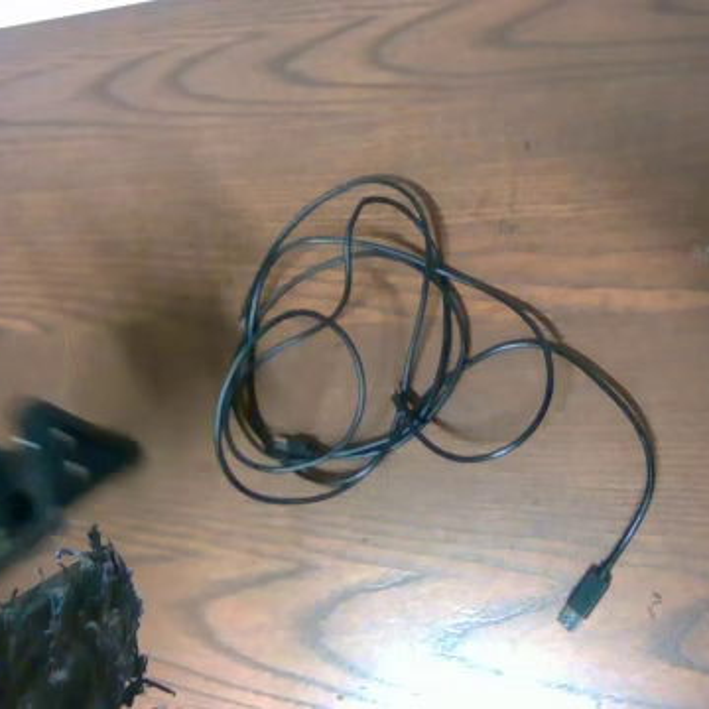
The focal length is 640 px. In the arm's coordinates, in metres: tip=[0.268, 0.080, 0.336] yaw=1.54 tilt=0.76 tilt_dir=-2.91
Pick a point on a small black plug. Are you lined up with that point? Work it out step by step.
Small black plug: pixel (591, 587)
Going straight down, the gripper lands at: (565, 561)
Gap right in the image ≈ 0.015 m
Gap up in the image ≈ -0.016 m
Image right, in the arm's axes = (cos(yaw), sin(yaw)) = (cos(1.54), sin(1.54)) = (0.031, 1.000)
Image up, in the arm's axes = (-sin(yaw), cos(yaw)) = (-1.000, 0.031)
Move = gap right · image right + gap up · image up = 0.015 · (0.031, 1.000) + (-0.016) · (-1.000, 0.031) = (0.016, 0.015) m
Goal = tip + move = (0.268, 0.080) + (0.016, 0.015) = (0.284, 0.095) m
Length of the move = √(0.016² + 0.015²) = 0.022 m
Lined up (within 0.02 m)? 0.022 ≥ 0.02, so no
